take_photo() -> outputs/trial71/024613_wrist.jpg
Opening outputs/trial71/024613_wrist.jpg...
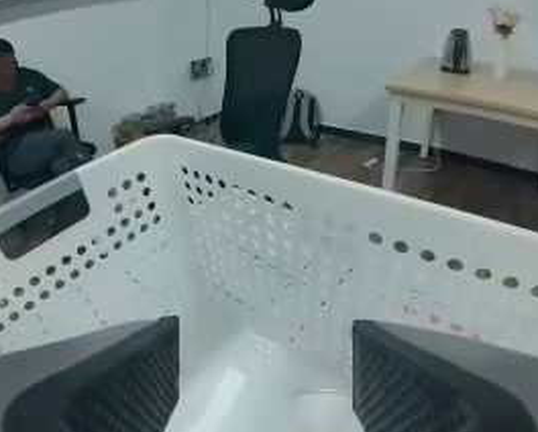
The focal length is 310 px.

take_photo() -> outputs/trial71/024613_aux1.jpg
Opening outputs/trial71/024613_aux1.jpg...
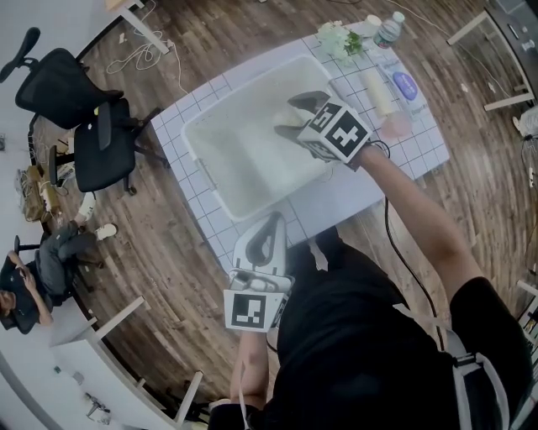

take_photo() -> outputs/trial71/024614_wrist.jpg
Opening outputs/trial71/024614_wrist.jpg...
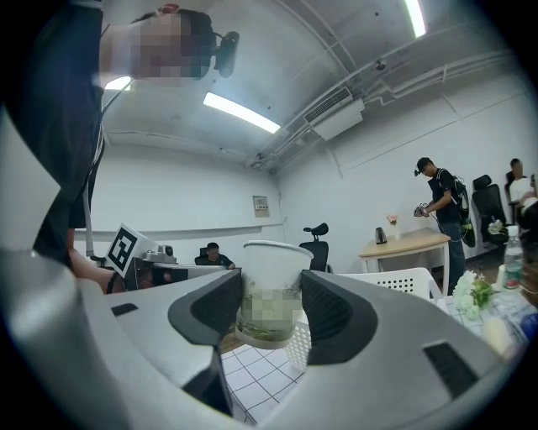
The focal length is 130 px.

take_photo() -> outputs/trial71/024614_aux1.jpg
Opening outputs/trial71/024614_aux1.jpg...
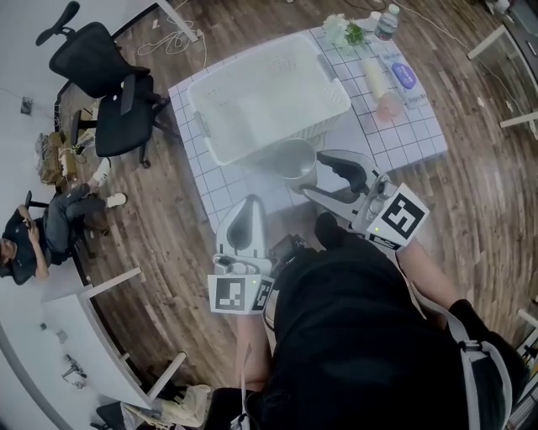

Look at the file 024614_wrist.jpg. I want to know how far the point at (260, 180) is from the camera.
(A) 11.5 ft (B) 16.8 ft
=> A
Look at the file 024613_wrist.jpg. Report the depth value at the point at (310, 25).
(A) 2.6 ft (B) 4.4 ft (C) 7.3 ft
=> C
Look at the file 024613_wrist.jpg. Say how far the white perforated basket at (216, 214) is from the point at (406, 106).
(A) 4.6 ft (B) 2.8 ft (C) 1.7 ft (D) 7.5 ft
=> D
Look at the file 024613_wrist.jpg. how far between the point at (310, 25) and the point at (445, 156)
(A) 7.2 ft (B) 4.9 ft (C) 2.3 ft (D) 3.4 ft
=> B
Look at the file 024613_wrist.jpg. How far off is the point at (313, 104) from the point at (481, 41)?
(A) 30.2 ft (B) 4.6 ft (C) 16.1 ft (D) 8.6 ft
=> B
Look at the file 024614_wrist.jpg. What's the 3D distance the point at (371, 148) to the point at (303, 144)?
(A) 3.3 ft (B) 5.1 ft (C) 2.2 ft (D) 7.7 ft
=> B
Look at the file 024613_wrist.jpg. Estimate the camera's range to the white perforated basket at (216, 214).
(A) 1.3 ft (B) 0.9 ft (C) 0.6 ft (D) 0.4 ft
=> B
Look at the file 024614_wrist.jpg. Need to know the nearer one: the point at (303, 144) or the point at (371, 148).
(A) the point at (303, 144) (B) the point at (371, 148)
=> B
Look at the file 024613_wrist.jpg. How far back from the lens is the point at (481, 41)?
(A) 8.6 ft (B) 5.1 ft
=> B
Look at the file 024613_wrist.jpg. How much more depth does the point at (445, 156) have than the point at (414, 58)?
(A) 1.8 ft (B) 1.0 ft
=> B
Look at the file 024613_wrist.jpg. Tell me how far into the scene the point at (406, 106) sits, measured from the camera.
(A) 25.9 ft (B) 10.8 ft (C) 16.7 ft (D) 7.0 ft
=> D
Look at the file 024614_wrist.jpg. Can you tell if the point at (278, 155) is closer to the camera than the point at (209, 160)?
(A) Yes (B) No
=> B
